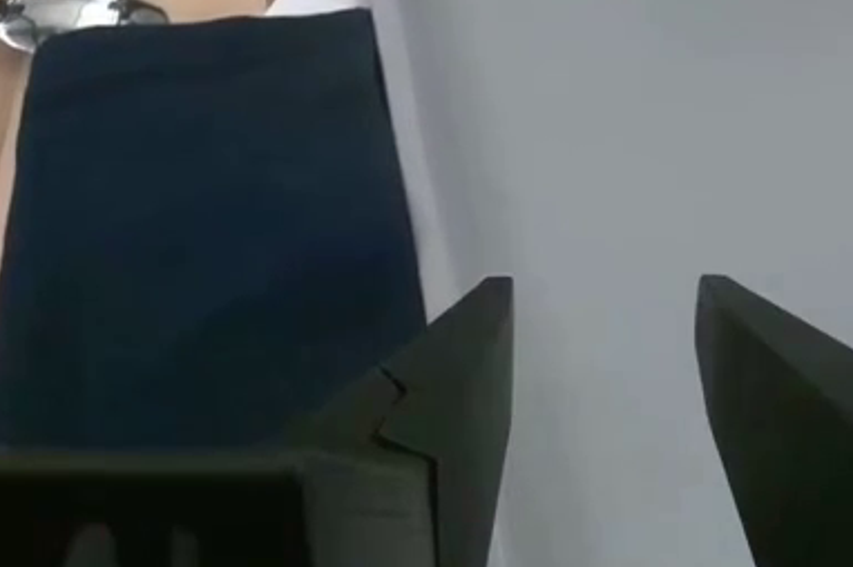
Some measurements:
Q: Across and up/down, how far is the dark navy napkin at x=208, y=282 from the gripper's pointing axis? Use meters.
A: left: 0.106, down: 0.046
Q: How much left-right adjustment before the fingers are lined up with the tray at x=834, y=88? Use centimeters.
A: right: 10.3
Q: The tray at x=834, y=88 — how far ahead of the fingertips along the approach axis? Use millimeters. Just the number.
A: 180
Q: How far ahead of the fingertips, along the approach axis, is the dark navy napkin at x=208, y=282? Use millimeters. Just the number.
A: 91
